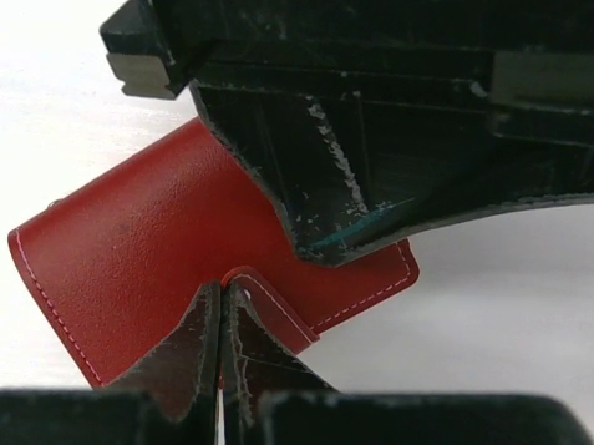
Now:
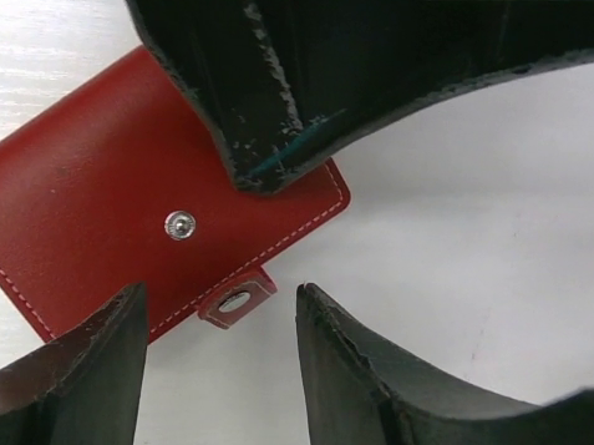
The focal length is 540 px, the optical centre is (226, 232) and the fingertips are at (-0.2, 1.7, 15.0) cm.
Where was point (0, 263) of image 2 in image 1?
[59, 312]
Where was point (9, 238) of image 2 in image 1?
[70, 288]
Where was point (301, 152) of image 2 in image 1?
[365, 233]
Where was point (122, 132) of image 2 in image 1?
[185, 197]
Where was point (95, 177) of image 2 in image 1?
[156, 236]
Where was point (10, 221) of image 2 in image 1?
[73, 271]
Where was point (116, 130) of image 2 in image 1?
[179, 194]
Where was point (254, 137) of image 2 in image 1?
[317, 214]
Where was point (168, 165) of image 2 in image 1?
[233, 231]
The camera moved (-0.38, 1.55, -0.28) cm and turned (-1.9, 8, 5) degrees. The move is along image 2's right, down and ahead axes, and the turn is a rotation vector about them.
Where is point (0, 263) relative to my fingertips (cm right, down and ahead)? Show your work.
Same point in image 1: (59, 312)
Lens distortion: small
With the camera's turn undone = (59, 312) rotated by (1.9, -8, -5) degrees = (-19, 316)
Disparity in y = 316 - 263 = 53 px
Pixels from centre = 316 - 232 = 84 px
Depth = (focal length · move down - pixels from centre · move ahead) / disparity = (540 · 1.55 - 84 · (-0.28)) / 53 = (837 - (-23.52)) / 53 = 860.52 / 53 = 16.2 cm
Right of the camera = (x - centre x) · depth / focal length = (0 - 226) · 16.2 / 540 = -6.8 cm
Down from the camera = (y - centre y) · depth / focal length = (263 - 232) · 16.2 / 540 = 0.9 cm
Offset = (right, down, depth) - fingertips = (-6.8, 0.9, 16.2) - (-0.2, 1.7, 15.0) = (-6.6, -0.8, 1.2) cm
Is that point where the fingertips would close? no
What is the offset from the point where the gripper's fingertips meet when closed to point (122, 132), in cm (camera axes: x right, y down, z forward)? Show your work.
Same point in image 1: (185, 197)
Lens distortion: small
With the camera's turn undone = (185, 197) rotated by (1.9, -8, -5) degrees = (104, 185)
Disparity in y = 185 - 132 = 53 px
Pixels from centre = 185 - 232 = -47 px
Depth = (focal length · move down - pixels from centre · move ahead) / disparity = (540 · 1.55 - (-47) · (-0.28)) / 53 = (837 - 13.16) / 53 = 823.84 / 53 = 15.5 cm
Right of the camera = (x - centre x) · depth / focal length = (122 - 226) · 15.5 / 540 = -3.0 cm
Down from the camera = (y - centre y) · depth / focal length = (132 - 232) · 15.5 / 540 = -2.9 cm
Offset = (right, down, depth) - fingertips = (-3.0, -2.9, 15.5) - (-0.2, 1.7, 15.0) = (-2.8, -4.6, 0.5) cm
Is that point where the fingertips would close? no
